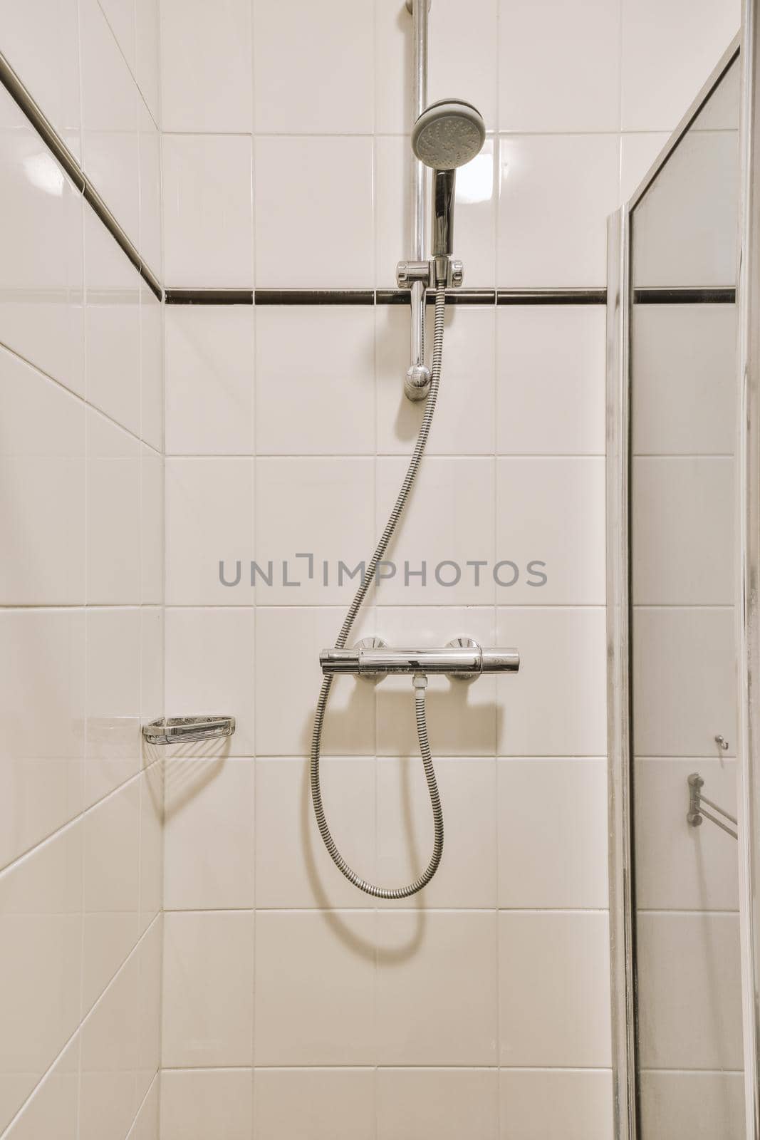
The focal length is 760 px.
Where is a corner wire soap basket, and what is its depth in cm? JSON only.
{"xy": [187, 729], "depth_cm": 102.6}
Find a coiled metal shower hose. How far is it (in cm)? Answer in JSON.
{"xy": [419, 681], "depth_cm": 102.7}
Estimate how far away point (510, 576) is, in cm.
111.3
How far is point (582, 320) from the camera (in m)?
1.11
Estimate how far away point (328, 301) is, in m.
1.10
